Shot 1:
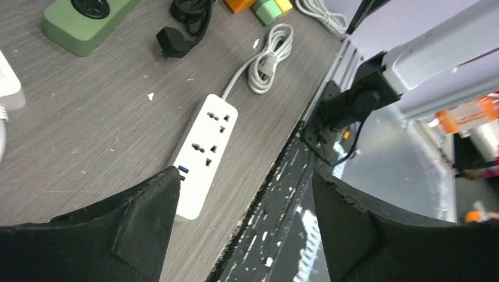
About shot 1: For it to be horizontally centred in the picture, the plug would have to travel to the right.
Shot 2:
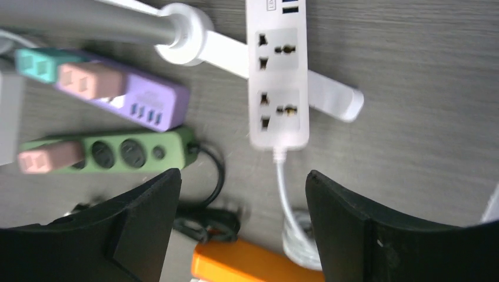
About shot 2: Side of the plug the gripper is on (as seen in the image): right
